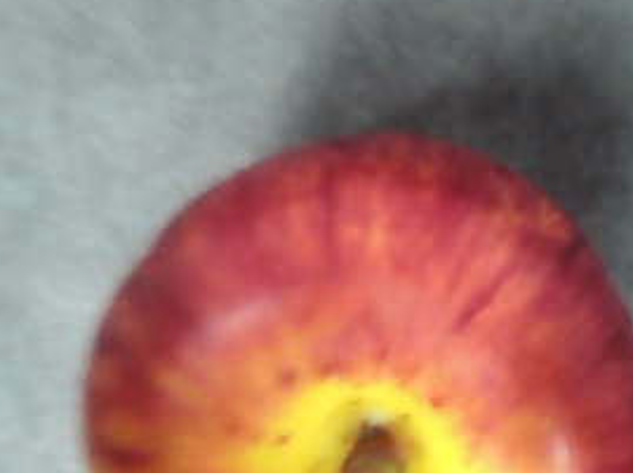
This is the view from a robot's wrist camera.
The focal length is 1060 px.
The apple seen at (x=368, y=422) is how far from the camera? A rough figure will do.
12cm
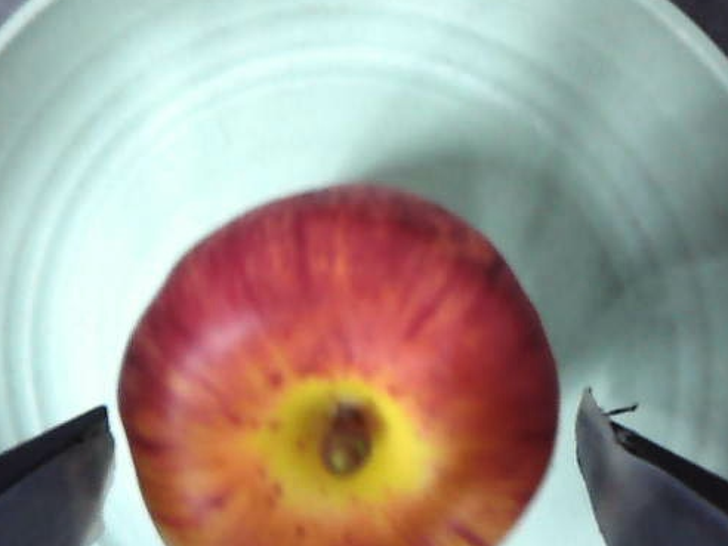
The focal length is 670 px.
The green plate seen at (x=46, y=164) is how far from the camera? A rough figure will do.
15cm
